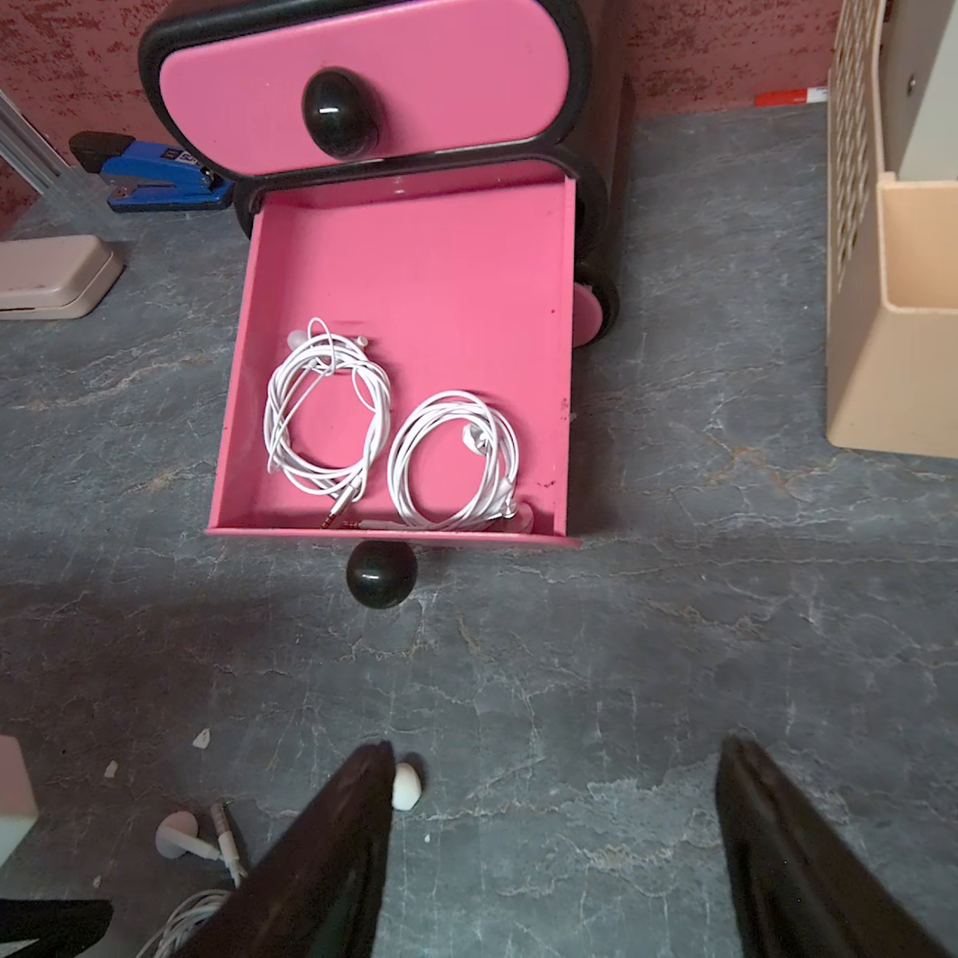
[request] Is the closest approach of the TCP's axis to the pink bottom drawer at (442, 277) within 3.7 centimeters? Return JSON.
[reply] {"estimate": false}
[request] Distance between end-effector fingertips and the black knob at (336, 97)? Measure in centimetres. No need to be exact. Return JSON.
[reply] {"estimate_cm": 23}
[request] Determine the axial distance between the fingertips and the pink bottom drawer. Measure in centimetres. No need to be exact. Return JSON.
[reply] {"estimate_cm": 23}
